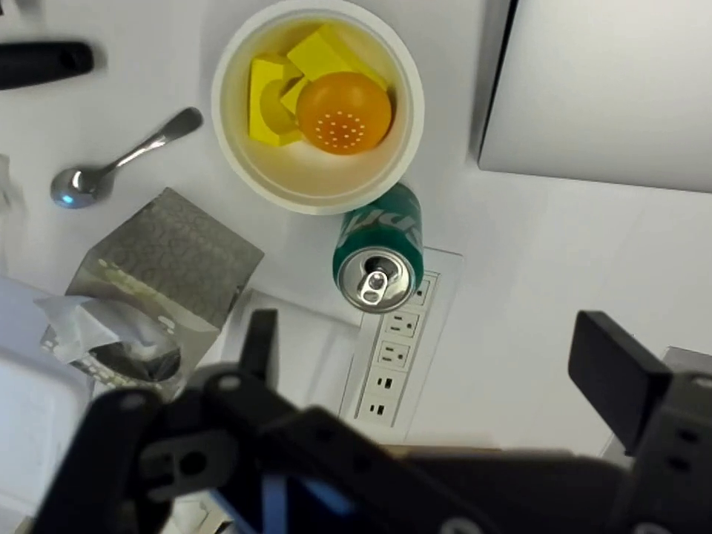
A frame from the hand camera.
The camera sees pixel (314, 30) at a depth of 387 millimetres.
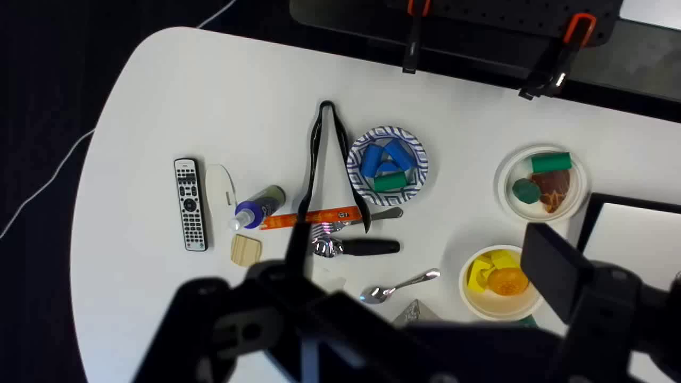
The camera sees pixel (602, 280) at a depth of 113 millimetres.
